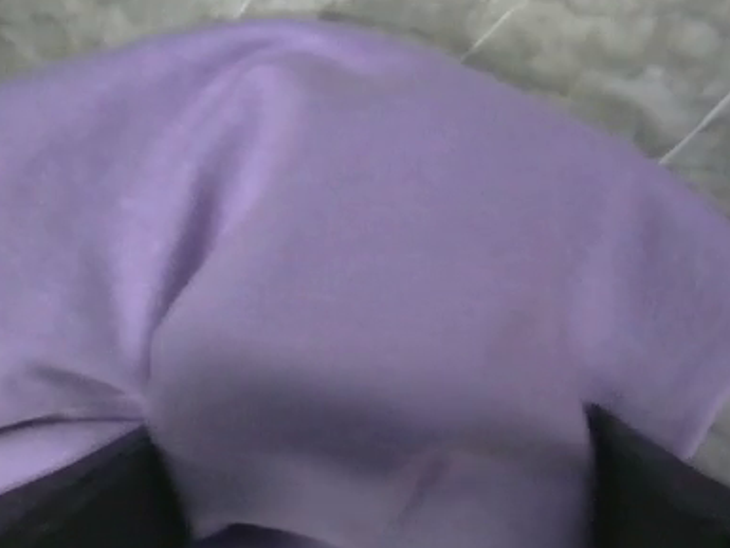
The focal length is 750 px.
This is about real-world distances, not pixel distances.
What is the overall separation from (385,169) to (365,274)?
0.058 ft

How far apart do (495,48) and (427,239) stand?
4.2 centimetres

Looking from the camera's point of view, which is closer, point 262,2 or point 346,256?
point 346,256

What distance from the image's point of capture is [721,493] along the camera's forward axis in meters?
0.093

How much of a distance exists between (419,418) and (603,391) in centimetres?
3.7

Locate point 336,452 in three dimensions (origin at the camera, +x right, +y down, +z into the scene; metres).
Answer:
(-0.004, 0.029, 0.119)

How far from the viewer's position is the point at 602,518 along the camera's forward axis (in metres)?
0.123

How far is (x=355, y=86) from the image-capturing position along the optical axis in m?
0.128

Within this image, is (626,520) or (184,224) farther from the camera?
(184,224)

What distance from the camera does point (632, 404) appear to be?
5.21 inches

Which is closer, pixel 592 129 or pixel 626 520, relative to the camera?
pixel 626 520

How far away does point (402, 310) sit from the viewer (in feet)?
0.389

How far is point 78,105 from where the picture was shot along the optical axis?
0.429ft

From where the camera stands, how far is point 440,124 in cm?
12.6

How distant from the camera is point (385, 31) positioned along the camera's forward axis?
14.2 centimetres

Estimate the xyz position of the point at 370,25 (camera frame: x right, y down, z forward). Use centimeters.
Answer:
(0.1, -4.6, 14.2)

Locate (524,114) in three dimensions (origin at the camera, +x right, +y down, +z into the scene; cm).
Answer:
(2.7, -2.7, 12.8)

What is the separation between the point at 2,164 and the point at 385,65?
0.067 meters

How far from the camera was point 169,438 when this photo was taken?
126 mm

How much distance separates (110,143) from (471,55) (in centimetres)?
6.6

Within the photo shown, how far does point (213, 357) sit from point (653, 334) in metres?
0.077
